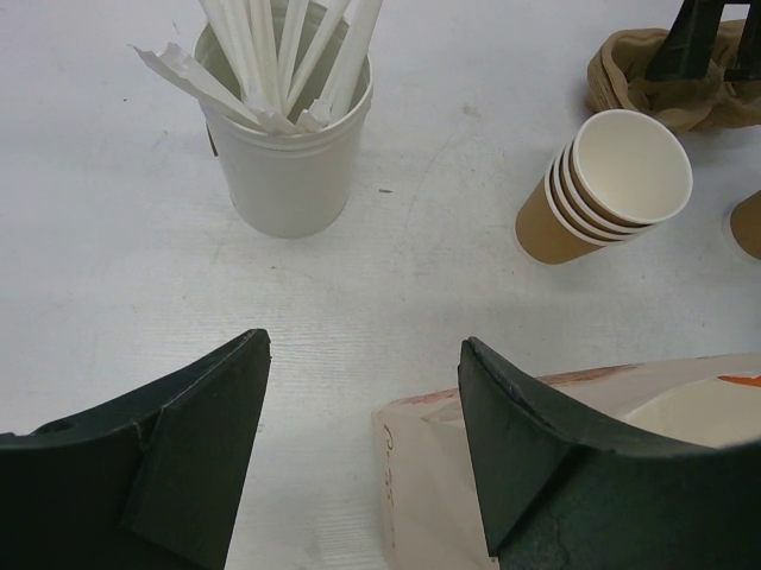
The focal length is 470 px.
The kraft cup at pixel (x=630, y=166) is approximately 9 centimetres in width.
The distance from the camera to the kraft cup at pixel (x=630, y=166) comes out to 34 centimetres.
